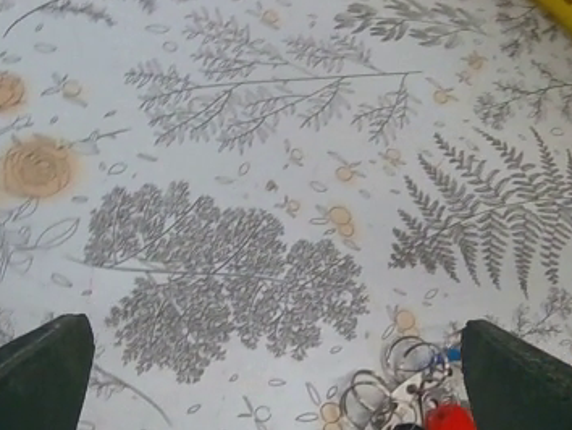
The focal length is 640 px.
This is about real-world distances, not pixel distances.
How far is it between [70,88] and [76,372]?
185mm

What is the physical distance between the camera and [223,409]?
258 millimetres

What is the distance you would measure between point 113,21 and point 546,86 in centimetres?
26.7

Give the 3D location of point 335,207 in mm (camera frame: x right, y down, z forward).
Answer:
(24, -3, 317)

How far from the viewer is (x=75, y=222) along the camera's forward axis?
26.8cm

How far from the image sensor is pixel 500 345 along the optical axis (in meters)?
0.125

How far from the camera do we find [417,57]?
0.378 m

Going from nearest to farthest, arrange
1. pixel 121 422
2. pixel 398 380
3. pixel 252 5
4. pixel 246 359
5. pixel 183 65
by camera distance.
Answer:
pixel 121 422 < pixel 246 359 < pixel 398 380 < pixel 183 65 < pixel 252 5

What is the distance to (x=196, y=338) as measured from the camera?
0.874ft

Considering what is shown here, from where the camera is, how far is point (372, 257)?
31.3cm

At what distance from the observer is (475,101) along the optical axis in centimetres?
38.1

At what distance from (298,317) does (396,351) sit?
0.169 feet

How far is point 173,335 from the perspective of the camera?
26.3 centimetres

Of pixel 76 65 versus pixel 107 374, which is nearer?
pixel 107 374

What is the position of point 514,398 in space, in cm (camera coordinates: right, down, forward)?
(4.2, 3.4, 11.5)

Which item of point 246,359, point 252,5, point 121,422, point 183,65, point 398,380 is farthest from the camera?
point 252,5

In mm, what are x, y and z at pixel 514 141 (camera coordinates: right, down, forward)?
(135, -43, 380)

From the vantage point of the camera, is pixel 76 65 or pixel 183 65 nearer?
pixel 76 65

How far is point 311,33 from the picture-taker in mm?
356

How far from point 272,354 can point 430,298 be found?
90 mm

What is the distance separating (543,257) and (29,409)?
1.004 ft

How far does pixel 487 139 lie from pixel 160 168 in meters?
0.193

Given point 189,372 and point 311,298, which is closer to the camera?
point 189,372
